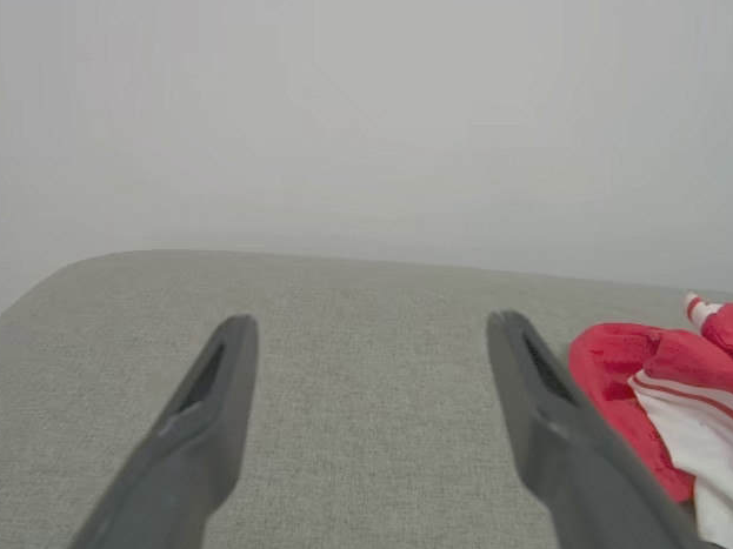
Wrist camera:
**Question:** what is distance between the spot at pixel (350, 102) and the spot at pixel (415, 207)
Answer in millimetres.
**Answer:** 139 millimetres

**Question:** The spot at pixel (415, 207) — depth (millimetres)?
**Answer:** 650 millimetres

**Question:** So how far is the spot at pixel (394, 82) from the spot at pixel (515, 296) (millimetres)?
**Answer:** 260 millimetres

